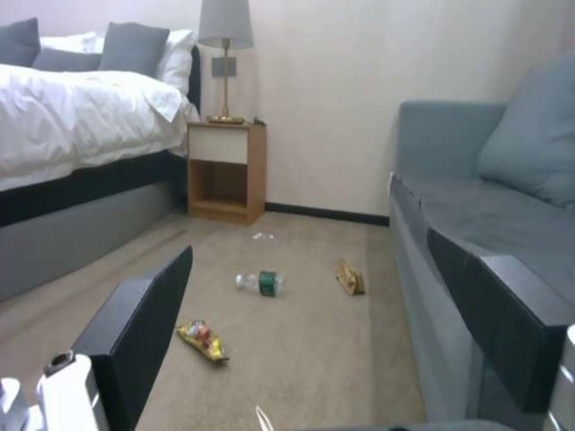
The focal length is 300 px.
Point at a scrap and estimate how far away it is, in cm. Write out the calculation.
Location: (350, 278)
Edges: (337, 264), (363, 294)
Span in pixels = √((363 − 337)² + (294 − 264)²) = 40 px
Real span ≈ 15.7 cm
Depth = focal length × real span ÷ span in pixels = 300 × 15.7 ÷ 40 = 117.8 cm
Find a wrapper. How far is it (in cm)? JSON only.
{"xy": [202, 339], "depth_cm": 80.8}
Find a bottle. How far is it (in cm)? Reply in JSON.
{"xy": [262, 281], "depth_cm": 104.2}
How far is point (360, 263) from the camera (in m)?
1.36
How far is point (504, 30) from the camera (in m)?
1.55
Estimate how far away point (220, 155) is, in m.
1.70
